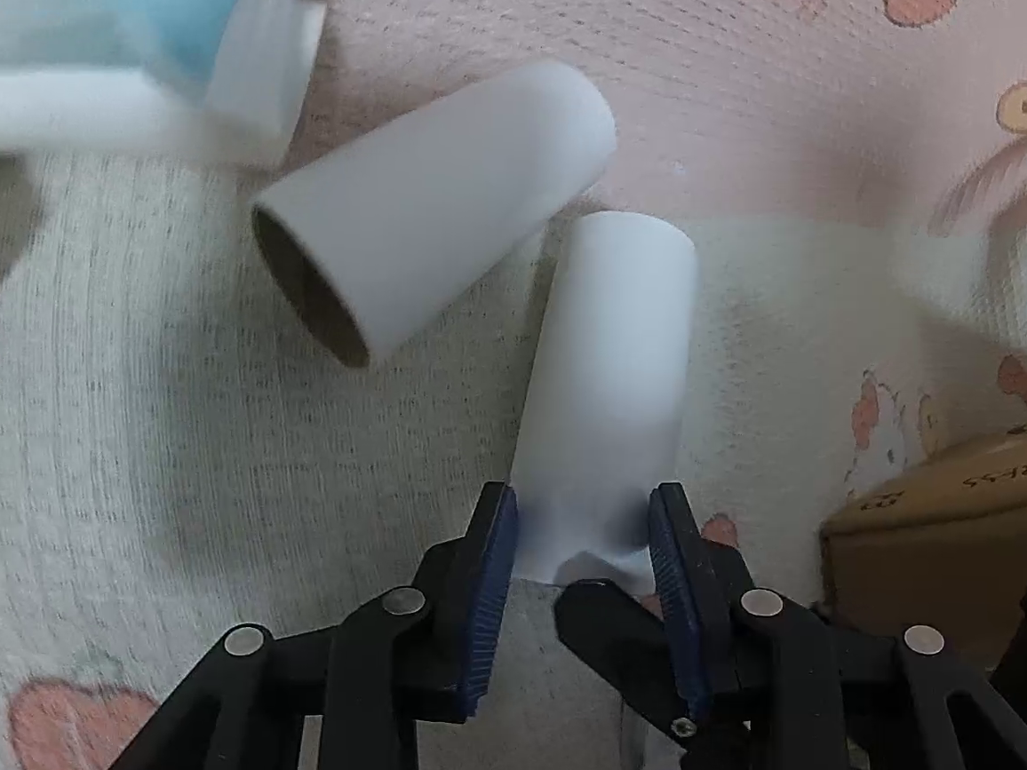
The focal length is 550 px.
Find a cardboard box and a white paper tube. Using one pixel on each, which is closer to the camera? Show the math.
Cardboard box: at (944, 548), depth ~ 19.8 cm
White paper tube: at (599, 436), depth ~ 13.5 cm
Compare the depths: 13.5 < 19.8
Answer: white paper tube
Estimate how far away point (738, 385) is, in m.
0.238
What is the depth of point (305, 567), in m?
0.111
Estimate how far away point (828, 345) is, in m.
0.301
